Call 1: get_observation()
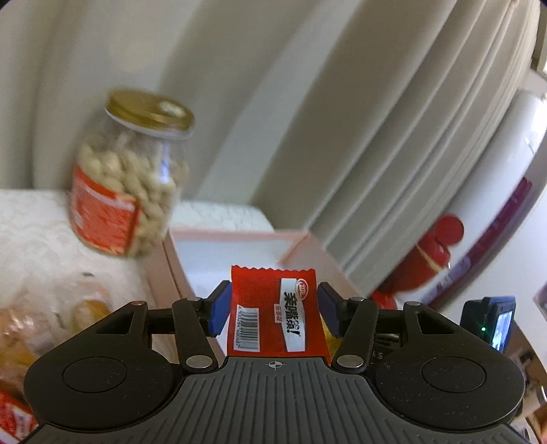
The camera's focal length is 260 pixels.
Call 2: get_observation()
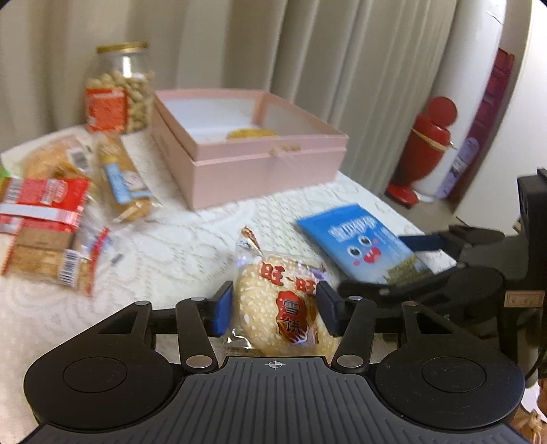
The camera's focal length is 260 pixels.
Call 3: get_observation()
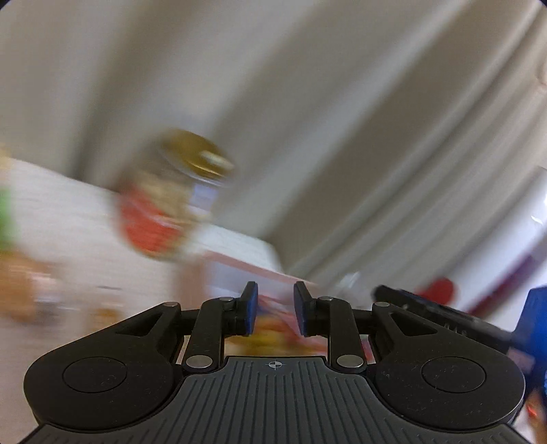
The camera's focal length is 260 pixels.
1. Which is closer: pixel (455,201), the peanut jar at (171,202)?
the peanut jar at (171,202)
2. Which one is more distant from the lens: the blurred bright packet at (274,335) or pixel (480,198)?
pixel (480,198)
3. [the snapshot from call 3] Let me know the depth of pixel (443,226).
about 57.9 cm
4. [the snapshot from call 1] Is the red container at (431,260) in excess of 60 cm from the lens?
yes
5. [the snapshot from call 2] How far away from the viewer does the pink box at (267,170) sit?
about 25.7 cm
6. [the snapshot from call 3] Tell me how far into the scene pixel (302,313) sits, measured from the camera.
about 10.6 cm
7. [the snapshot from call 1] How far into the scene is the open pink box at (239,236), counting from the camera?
about 25.0 cm
